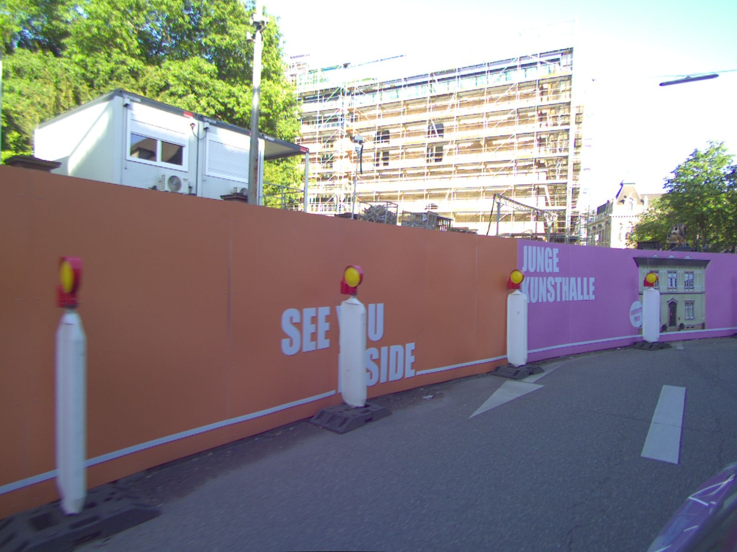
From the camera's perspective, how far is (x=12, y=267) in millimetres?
2489

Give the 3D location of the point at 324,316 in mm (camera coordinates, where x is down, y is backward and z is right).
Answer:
(399, -4662, -454)

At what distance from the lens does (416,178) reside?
143 ft

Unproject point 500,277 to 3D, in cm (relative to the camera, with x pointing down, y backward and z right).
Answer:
(2, -705, 198)

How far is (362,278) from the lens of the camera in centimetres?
449

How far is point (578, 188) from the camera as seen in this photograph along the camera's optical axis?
40.7m

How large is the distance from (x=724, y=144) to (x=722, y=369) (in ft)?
136

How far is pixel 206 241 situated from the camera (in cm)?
357

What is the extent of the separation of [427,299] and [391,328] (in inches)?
28.9

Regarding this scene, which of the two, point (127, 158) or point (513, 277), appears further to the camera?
point (127, 158)

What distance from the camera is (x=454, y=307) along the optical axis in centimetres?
631

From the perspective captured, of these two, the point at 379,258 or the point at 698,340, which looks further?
the point at 698,340

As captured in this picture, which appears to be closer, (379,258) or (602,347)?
(379,258)

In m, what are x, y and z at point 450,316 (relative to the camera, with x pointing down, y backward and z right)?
(0.52, -6.23, 1.09)

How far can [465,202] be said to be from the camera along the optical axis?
4153 cm

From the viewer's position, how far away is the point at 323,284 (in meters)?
4.64

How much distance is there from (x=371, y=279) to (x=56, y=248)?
10.5ft

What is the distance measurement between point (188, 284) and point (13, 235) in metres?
1.20

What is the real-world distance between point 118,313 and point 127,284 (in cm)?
20

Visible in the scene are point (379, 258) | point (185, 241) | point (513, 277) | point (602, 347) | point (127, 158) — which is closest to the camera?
point (185, 241)

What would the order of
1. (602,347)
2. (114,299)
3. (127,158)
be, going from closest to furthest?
(114,299)
(602,347)
(127,158)

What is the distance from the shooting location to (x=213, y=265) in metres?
3.63

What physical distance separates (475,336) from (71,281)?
521cm
